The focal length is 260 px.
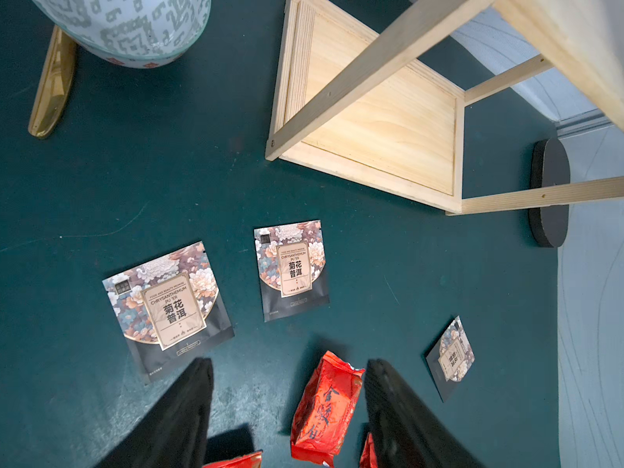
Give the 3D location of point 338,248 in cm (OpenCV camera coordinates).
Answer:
(3.0, 1.5, 31.0)

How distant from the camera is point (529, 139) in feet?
1.856

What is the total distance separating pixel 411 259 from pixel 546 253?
397mm

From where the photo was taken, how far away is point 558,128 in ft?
2.108

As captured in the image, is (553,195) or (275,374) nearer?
(275,374)

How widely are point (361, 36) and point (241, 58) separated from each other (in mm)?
150

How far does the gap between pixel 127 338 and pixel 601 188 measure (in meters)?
0.449

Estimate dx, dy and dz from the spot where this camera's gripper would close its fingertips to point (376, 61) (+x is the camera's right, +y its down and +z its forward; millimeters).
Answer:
(41, -130, 39)

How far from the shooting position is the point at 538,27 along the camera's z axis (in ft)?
0.345

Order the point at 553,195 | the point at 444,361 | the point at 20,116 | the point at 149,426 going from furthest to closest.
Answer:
the point at 444,361 → the point at 553,195 → the point at 20,116 → the point at 149,426

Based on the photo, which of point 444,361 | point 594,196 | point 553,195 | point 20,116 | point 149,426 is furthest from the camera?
point 444,361

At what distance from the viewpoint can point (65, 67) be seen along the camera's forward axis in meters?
0.179

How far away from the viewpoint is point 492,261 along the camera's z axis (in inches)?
18.61

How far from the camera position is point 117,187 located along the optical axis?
0.655ft

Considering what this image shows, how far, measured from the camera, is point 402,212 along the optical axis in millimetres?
367

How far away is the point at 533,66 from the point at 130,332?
50.8 cm

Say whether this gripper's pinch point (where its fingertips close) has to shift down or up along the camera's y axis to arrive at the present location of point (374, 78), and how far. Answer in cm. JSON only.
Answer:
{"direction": "up", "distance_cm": 12.5}

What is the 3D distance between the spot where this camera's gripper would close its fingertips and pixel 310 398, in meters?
0.199

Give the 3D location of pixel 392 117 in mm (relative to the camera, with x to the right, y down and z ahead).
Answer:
(100, -138, 338)

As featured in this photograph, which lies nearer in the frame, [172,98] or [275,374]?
[172,98]

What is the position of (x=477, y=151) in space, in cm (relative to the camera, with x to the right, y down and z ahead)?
(27.9, -13.2, 46.9)

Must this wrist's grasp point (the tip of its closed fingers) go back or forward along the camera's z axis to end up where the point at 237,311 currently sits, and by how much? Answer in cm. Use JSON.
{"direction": "forward", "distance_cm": 15.1}

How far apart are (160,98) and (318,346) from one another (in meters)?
0.277

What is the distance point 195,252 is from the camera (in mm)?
227

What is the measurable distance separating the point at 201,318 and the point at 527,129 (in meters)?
0.688

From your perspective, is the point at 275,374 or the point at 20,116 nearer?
the point at 20,116

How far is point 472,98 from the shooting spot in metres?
0.400
